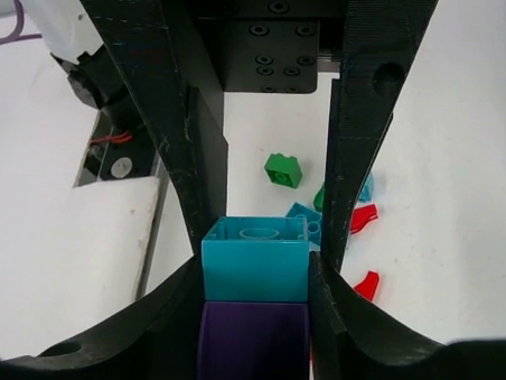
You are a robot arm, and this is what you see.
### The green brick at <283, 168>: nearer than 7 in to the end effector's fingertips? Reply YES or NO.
NO

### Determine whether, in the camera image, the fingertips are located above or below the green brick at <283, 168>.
below

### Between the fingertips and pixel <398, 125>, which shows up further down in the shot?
the fingertips

